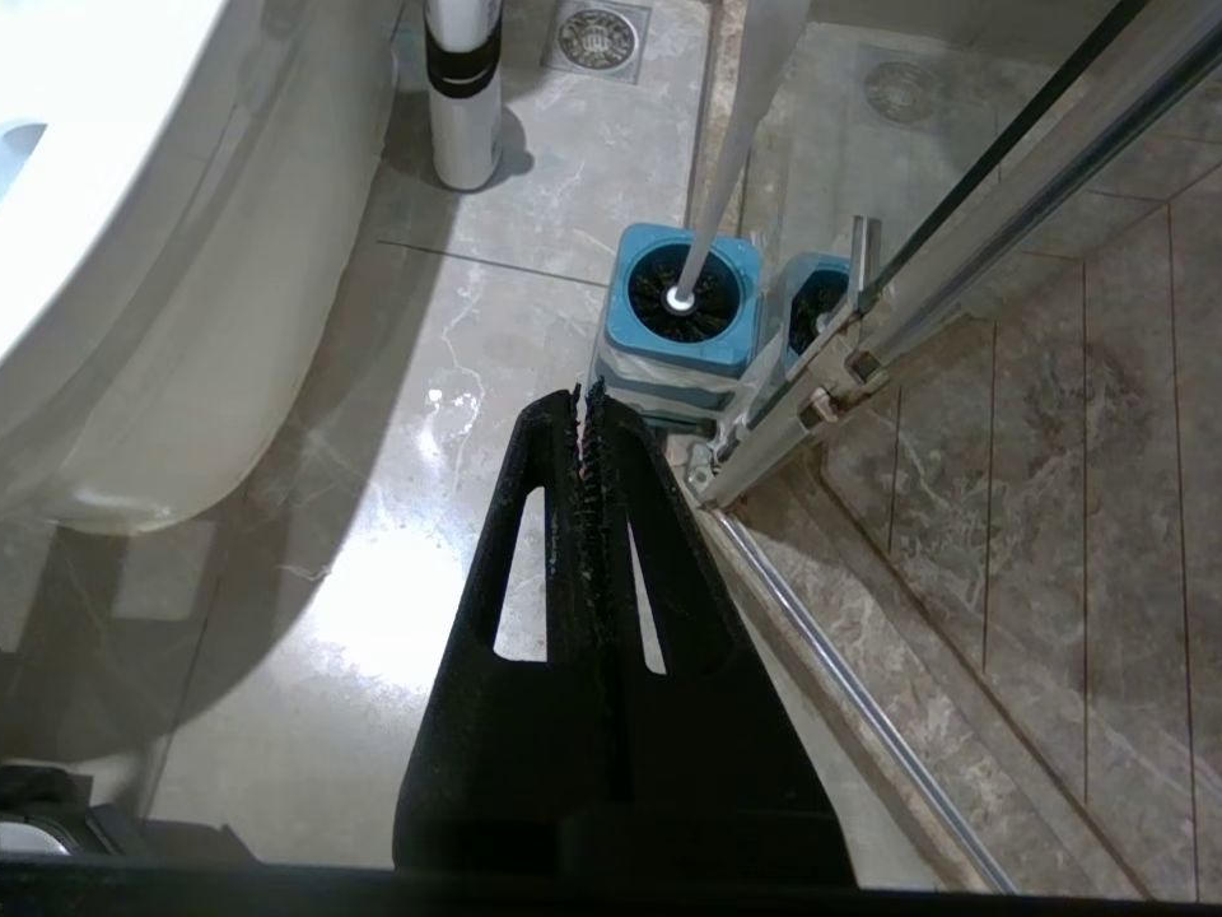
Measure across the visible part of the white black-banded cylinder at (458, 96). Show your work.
Actual span ≈ 5.9 cm
Edges: (429, 96), (500, 96)
Apparent span = 500 − 429 = 71 px
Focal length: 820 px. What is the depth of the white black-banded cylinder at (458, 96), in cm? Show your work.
Depth = focal length × actual span ÷ apparent span = 820 × 5.9 ÷ 71 = 68.1 cm
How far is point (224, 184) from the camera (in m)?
0.428
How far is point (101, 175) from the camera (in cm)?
32.3
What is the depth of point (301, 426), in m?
0.715
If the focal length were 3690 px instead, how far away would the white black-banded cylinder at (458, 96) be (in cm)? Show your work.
Depth = focal length × actual span ÷ apparent span = 3690 × 5.9 ÷ 71 = 306.6 cm
